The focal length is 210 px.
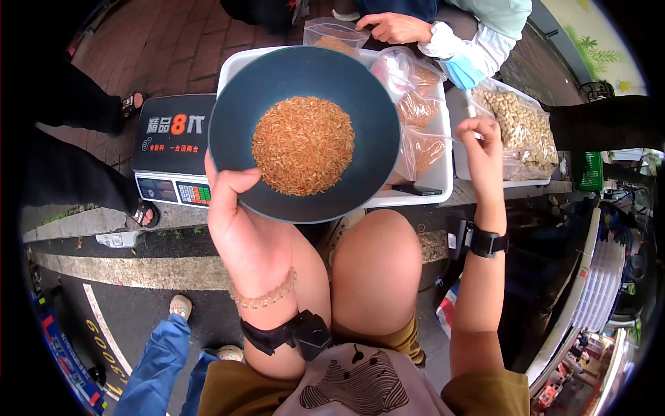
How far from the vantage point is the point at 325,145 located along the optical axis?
21.3cm

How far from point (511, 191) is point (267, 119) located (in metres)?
1.261

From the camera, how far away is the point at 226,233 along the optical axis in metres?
0.121

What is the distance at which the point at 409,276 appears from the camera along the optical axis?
0.284 metres

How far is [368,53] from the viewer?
1.435ft

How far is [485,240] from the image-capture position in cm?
23.8

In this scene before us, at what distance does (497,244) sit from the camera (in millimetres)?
226

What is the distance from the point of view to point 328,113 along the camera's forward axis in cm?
21.1

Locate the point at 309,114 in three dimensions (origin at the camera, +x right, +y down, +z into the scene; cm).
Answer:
(-4.0, -10.5, 20.4)

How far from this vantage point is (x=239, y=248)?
0.124 m

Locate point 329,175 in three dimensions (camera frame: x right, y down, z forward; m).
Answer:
(-0.019, -0.041, 0.219)

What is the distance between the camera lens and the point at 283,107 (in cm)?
19.8

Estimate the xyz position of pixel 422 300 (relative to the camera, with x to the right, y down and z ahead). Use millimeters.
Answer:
(381, 439, 970)
